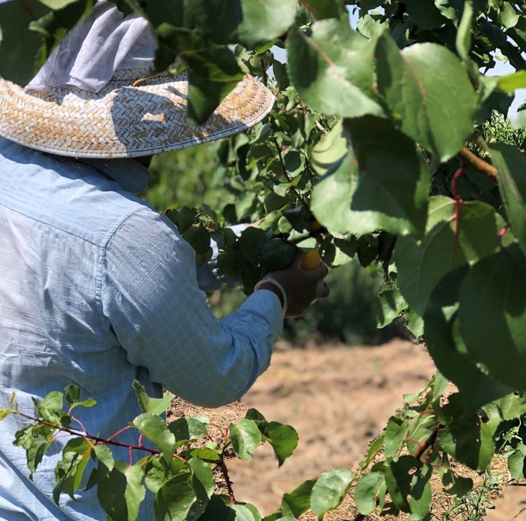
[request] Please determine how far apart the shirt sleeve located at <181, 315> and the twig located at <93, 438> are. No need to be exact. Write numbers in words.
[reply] thirty-two centimetres
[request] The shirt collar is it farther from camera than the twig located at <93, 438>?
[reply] yes
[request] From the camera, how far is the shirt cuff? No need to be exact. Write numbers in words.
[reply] two hundred fifteen centimetres
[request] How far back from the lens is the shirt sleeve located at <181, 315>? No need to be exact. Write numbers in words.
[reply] one hundred ninety centimetres
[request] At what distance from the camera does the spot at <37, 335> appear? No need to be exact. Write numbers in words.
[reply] one hundred eighty-nine centimetres
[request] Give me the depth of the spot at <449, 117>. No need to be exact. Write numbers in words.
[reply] one hundred twenty centimetres
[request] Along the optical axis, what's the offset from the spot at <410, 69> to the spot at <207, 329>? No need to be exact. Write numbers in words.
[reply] seventy-three centimetres
